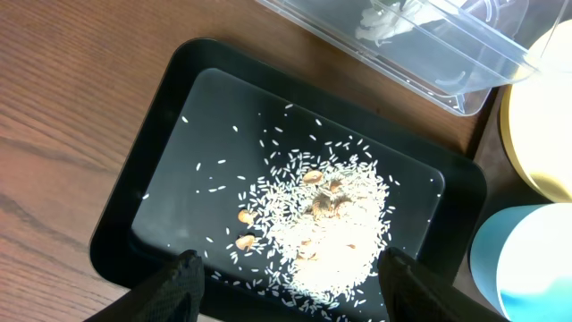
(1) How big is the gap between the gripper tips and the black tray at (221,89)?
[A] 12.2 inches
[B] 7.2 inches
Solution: B
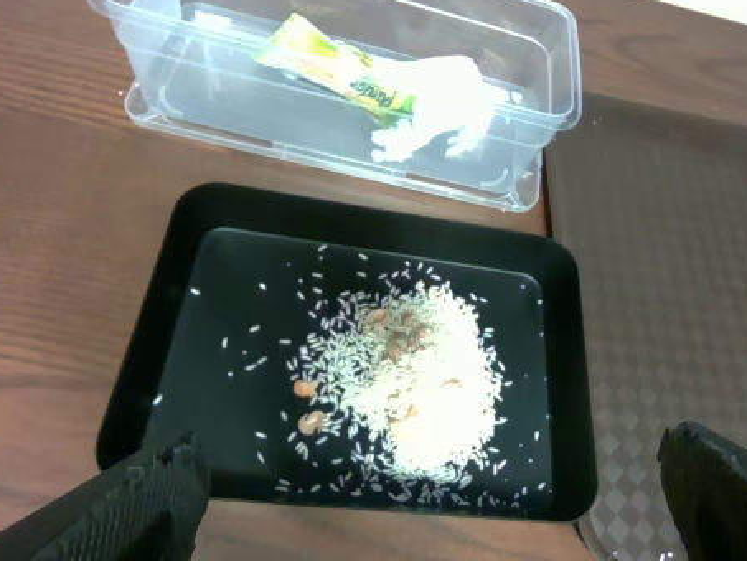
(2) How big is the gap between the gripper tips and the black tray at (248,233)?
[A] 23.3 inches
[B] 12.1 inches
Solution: B
